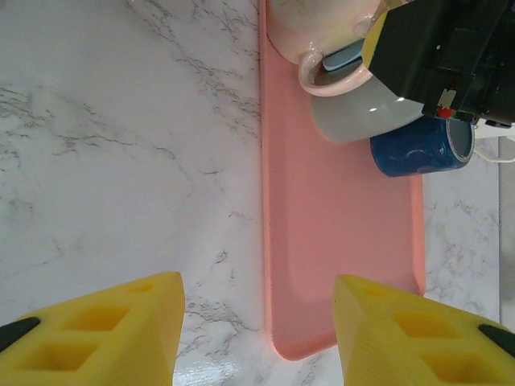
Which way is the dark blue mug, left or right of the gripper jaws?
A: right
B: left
A
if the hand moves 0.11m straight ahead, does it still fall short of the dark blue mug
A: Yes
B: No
A
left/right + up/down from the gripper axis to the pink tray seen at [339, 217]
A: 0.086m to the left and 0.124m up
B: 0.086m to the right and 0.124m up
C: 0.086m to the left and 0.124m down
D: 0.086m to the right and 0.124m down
D
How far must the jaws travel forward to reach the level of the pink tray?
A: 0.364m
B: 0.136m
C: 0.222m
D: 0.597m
C
